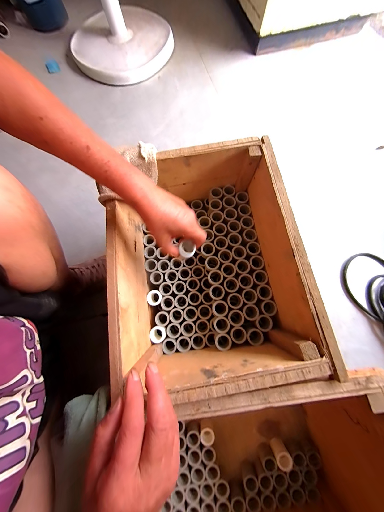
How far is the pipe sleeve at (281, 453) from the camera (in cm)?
38.3
